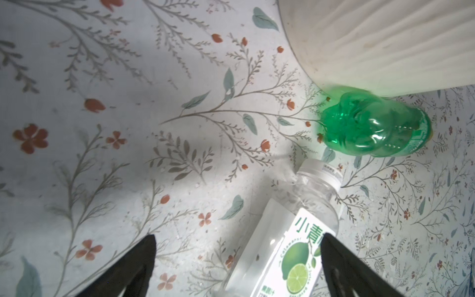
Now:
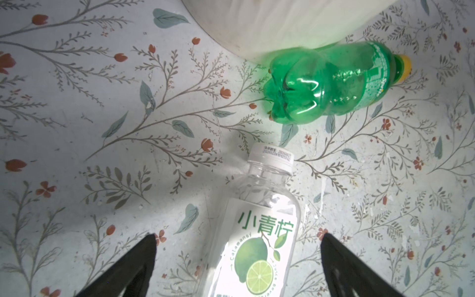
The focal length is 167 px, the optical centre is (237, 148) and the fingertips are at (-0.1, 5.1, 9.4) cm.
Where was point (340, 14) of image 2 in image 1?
[421, 82]
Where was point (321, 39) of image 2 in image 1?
[387, 92]
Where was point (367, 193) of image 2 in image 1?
[368, 227]
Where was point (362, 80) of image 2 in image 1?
[408, 136]
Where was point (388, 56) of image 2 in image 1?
[428, 124]
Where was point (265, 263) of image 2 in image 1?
[304, 267]
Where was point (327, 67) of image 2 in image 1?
[393, 118]
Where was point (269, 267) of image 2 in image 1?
[306, 271]
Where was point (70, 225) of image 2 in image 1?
[129, 183]
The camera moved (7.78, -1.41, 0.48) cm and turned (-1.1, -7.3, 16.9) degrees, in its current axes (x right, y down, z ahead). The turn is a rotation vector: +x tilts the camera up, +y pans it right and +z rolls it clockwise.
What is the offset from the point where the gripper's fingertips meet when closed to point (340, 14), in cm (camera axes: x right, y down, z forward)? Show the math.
Match in image 1: (421, 82)
Lens distortion: small
With the camera's turn undone = (421, 82) rotated by (1.1, 7.3, -16.9) degrees = (444, 4)
Parallax in x = 444 - 340 = 104 px
Pixels from centre = 444 - 237 = 207 px
Depth = (focal length * move right - pixels from centre * move ahead) / parallax = (167 * 7.78 - 207 * 0.48) / 104 = (1299.26 - 99.36) / 104 = 1199.9 / 104 = 11.5 cm
Right of the camera ≈ 7.1 cm
Down from the camera ≈ -8.6 cm
From the fingertips = (right, down, depth) - fingertips = (7.1, -8.6, 11.5) - (-0.1, 5.1, 9.4) = (7.2, -13.7, 2.1) cm
If I closed now, would that point be between the fingertips? no
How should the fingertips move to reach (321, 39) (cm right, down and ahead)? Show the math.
Match in image 1: (387, 92)
Lens distortion: small
With the camera's turn undone = (387, 92) rotated by (1.1, 7.3, -16.9) degrees = (404, 30)
Parallax in x = 404 - 321 = 83 px
Pixels from centre = 404 - 237 = 167 px
Depth = (focal length * move right - pixels from centre * move ahead) / parallax = (167 * 7.78 - 167 * 0.48) / 83 = (1299.26 - 80.16) / 83 = 1219.1 / 83 = 14.7 cm
Right of the camera ≈ 7.4 cm
Down from the camera ≈ -9.0 cm
From the fingertips = (right, down, depth) - fingertips = (7.4, -9.0, 14.7) - (-0.1, 5.1, 9.4) = (7.5, -14.1, 5.3) cm
If I closed now, would that point be between the fingertips? no
